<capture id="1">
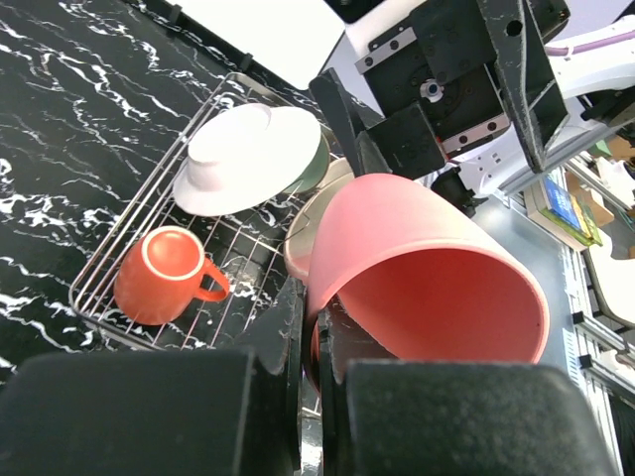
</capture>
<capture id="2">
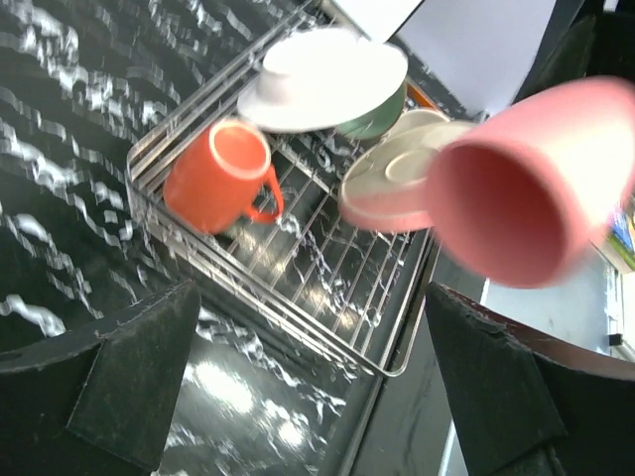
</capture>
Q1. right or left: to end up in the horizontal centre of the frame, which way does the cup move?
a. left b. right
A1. b

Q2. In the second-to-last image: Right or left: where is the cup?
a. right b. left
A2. a

